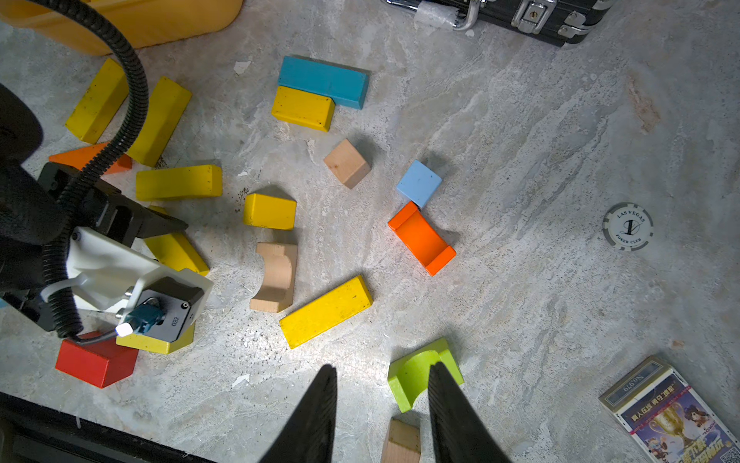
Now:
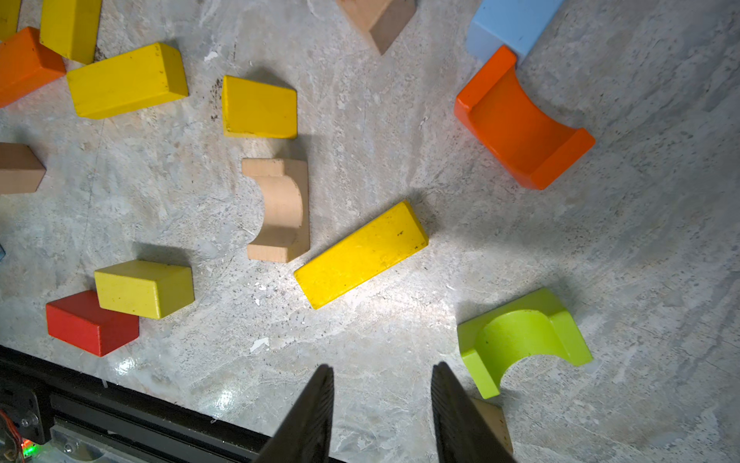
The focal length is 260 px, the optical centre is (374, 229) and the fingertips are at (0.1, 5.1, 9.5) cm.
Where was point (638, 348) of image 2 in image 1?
[500, 379]
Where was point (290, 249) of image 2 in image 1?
[280, 304]
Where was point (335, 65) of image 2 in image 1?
[323, 190]
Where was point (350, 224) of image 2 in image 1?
[322, 288]
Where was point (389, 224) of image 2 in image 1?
[348, 290]
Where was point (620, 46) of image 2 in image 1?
[474, 202]
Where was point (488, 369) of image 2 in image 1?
[406, 394]
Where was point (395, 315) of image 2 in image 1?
[348, 356]
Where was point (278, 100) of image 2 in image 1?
[285, 207]
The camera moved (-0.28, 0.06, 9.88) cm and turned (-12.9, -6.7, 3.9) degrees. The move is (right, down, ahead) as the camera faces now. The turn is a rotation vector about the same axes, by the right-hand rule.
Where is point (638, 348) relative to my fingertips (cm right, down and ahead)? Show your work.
Same point in image 1: (500, 379)
Lens distortion: small
Corrected for the turn = (500, 379) rotated by (12.9, 6.7, -3.9) degrees = (533, 306)
Parallax in x = 533 - 638 = -105 px
Pixels from centre = 533 - 374 = 159 px
Depth = (focal length * move right - pixels from centre * move ahead) / parallax = (260 * (-0.28) - 159 * 9.88) / (-105) = (-72.8 - 1570.92) / (-105) = -1643.72 / (-105) = 15.7 cm
Right of the camera ≈ 16.0 cm
Down from the camera ≈ 6.7 cm
Offset = (right, down, depth) - fingertips = (16.0, 6.7, 15.7) - (0.1, 5.1, 9.5) = (15.9, 1.6, 6.2) cm
Between the fingers? no
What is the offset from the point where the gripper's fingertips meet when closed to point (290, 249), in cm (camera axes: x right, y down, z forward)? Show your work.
Same point in image 1: (280, 304)
Lens distortion: small
Corrected for the turn = (280, 304) rotated by (12.9, 6.7, -3.9) degrees = (319, 247)
Parallax in x = 319 - 290 = 29 px
Pixels from centre = 319 - 374 = -55 px
Depth = (focal length * move right - pixels from centre * move ahead) / parallax = (260 * (-0.28) - (-55) * 9.88) / 29 = (-72.8 - (-543.4)) / 29 = 470.6 / 29 = 16.2 cm
Right of the camera = (x - centre x) * depth / focal length = (290 - 374) * 16.2 / 260 = -5.2 cm
Down from the camera = (y - centre y) * depth / focal length = (249 - 229) * 16.2 / 260 = 1.2 cm
Offset = (right, down, depth) - fingertips = (-5.2, 1.2, 16.2) - (0.1, 5.1, 9.5) = (-5.3, -3.9, 6.7) cm
Between the fingers? no
